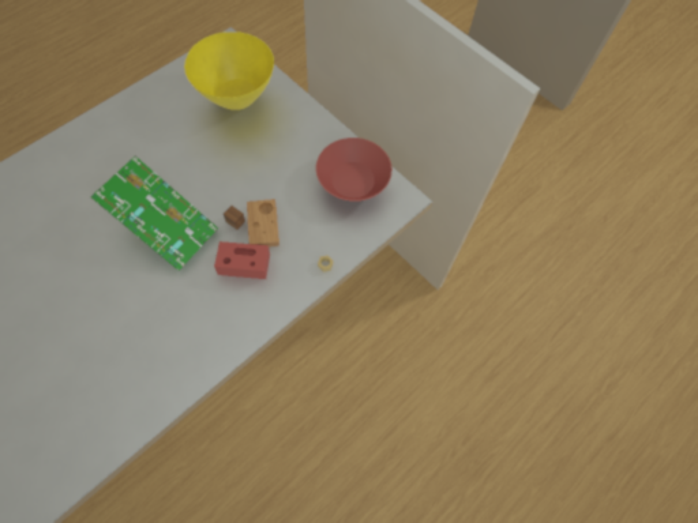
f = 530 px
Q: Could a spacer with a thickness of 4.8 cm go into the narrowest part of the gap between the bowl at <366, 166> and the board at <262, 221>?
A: Yes
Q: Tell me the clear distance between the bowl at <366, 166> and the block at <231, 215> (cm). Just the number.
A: 15.3
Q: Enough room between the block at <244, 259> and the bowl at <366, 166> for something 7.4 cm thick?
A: Yes
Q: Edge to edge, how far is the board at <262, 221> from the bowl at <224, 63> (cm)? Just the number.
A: 20.4
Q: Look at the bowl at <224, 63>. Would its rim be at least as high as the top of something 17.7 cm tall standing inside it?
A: No
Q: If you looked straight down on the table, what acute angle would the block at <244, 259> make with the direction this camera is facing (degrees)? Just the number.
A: 89
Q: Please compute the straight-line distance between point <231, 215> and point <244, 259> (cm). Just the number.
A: 9.7
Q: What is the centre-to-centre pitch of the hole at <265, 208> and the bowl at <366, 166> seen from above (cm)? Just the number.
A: 18.3
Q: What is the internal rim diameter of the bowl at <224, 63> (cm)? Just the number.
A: 17.6
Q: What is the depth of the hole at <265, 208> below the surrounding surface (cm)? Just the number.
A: 1.2
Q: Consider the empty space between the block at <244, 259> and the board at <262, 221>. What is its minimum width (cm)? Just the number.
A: 0.8
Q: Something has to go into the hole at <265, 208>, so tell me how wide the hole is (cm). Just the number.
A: 2.7
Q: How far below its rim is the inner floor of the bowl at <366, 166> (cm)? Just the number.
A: 3.8
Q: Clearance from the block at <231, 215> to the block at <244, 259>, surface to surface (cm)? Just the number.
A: 4.4
